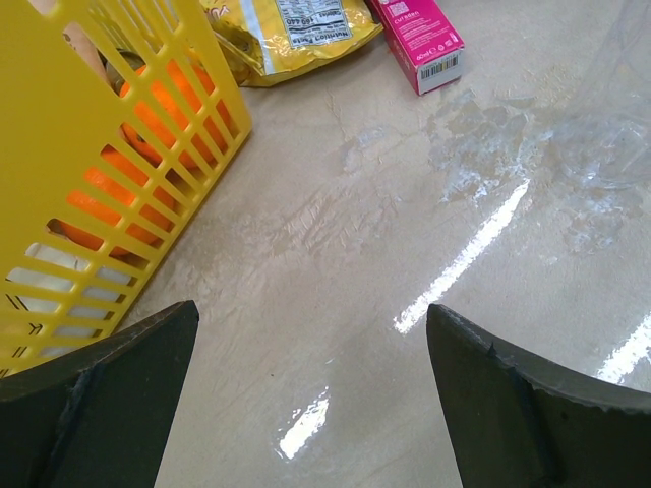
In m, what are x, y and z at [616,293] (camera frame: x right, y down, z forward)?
(0.168, 0.027, 0.231)

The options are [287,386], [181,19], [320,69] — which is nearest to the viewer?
[181,19]

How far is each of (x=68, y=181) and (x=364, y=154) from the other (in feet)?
0.62

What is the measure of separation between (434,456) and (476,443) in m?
0.15

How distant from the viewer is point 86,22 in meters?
0.17

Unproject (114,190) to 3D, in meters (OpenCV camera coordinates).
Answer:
(-0.127, -0.033, 0.230)

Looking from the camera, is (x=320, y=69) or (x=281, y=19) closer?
(x=281, y=19)

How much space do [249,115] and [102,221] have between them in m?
0.14

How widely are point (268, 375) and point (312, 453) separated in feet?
0.18

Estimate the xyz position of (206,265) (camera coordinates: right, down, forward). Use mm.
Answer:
(-94, 14, 299)

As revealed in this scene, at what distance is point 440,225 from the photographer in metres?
0.27

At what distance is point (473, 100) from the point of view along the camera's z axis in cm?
29.1

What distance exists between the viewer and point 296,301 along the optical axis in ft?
0.90

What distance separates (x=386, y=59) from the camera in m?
0.32

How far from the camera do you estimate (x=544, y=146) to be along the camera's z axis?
26.8 centimetres

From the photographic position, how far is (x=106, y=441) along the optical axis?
0.296 ft

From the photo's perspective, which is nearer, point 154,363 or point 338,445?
point 154,363

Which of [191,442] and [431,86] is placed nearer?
[191,442]

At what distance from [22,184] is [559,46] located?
0.35m

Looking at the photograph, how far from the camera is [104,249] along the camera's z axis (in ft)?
0.79

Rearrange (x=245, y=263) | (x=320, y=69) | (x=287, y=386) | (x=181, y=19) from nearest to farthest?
(x=181, y=19)
(x=287, y=386)
(x=245, y=263)
(x=320, y=69)

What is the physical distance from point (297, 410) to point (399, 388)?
0.07 metres

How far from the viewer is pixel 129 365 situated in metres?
0.10
